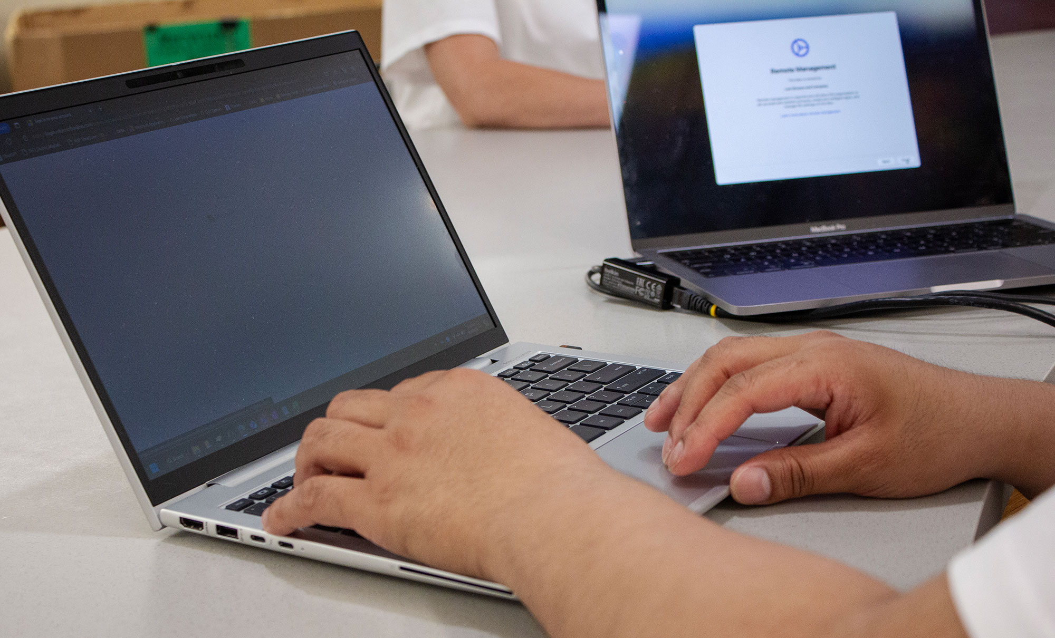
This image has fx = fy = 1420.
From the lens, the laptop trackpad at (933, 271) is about 879 mm away.
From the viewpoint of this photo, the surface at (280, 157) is 737 mm away.
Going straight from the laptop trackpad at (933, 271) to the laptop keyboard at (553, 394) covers 294 mm.
